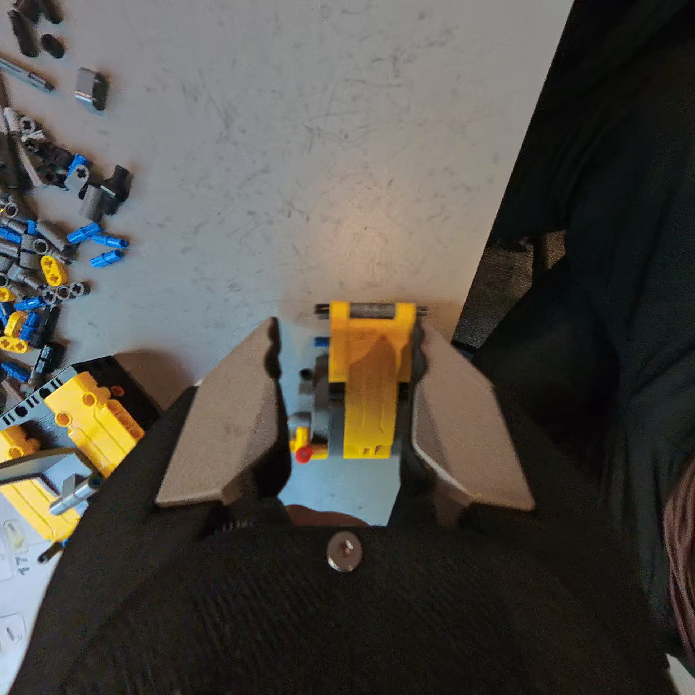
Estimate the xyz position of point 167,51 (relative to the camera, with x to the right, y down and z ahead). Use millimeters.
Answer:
(-85, -140, 138)

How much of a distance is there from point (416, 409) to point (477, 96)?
0.154 m

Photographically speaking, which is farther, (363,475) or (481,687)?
(363,475)

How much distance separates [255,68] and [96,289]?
0.138m

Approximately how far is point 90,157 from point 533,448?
0.225m

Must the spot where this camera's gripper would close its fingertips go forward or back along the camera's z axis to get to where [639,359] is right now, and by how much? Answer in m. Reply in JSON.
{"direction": "forward", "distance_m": 0.129}

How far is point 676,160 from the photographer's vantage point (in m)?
0.239

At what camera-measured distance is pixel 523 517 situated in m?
0.058

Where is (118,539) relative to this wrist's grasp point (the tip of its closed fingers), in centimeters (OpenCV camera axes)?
(-4.2, 5.1, -9.8)

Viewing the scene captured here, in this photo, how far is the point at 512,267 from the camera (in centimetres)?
79.9

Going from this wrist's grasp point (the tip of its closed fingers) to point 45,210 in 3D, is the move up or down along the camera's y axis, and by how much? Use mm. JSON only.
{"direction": "up", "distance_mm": 56}

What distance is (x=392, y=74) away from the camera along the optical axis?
0.138 meters

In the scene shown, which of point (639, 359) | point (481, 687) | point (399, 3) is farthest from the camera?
point (639, 359)

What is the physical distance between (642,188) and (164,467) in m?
0.396

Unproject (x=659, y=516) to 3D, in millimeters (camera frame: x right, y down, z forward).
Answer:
(299, 162, 280)

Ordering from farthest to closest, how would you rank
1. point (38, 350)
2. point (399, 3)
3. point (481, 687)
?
point (38, 350), point (399, 3), point (481, 687)

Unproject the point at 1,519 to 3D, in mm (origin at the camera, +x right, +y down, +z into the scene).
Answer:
(-211, 105, 178)

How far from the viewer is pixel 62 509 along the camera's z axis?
134 mm

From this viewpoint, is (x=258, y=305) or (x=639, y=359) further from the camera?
(x=639, y=359)

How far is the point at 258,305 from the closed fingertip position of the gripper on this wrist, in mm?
49

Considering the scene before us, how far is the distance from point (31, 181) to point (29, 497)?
157 millimetres

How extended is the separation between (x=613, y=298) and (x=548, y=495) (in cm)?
32.8

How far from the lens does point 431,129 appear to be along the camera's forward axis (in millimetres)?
142

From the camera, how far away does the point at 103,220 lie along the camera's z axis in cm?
15.2

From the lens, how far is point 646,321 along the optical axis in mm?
265

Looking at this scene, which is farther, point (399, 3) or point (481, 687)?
point (399, 3)

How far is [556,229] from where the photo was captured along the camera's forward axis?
0.385 metres
